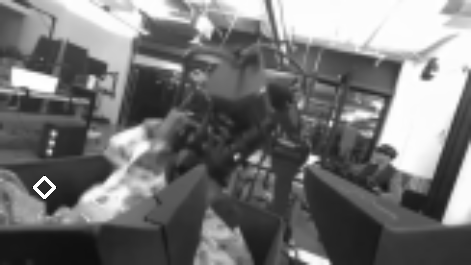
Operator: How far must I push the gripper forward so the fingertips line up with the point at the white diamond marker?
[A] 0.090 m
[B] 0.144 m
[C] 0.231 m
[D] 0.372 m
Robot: C
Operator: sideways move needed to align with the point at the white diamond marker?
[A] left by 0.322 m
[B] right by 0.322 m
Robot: A
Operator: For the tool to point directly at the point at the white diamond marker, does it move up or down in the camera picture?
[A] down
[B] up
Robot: A
